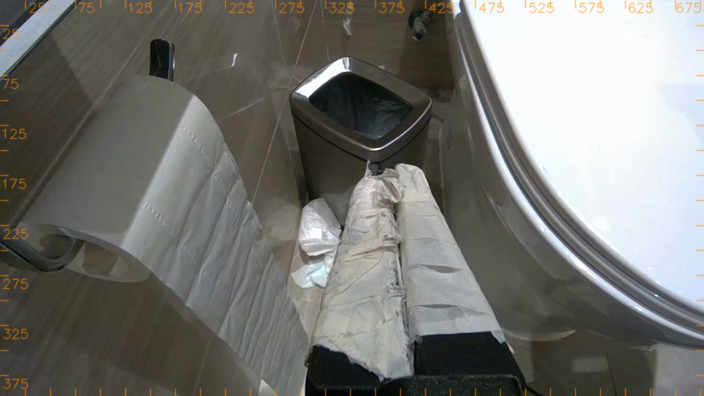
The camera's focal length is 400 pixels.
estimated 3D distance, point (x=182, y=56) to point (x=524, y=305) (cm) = 48.8
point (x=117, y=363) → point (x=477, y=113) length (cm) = 46.4
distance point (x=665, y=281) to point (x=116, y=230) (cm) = 40.4
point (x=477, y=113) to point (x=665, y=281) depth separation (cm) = 17.3
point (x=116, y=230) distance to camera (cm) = 19.1
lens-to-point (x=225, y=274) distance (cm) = 29.6
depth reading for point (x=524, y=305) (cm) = 50.8
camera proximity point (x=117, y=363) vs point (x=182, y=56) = point (x=117, y=363)
